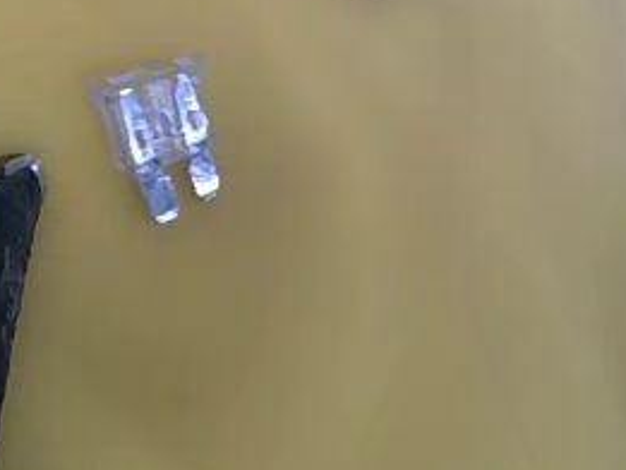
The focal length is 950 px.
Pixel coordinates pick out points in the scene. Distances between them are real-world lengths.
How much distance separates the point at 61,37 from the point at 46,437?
0.152ft

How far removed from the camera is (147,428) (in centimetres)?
10.8

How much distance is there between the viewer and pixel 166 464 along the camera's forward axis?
0.358 ft

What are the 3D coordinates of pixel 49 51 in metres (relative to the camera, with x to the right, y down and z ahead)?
(-0.031, -0.022, 0.109)

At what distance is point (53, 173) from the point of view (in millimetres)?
106

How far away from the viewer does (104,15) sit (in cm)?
11.9

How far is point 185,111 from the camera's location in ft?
0.41

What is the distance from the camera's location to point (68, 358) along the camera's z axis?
0.331 ft

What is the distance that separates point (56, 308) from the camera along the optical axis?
10.1cm

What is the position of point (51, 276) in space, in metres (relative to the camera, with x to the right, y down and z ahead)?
(-0.028, 0.004, 0.102)

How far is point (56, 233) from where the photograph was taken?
0.342 ft

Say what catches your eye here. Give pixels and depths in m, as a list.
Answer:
- pale grey fuse (157, 133): 0.118 m
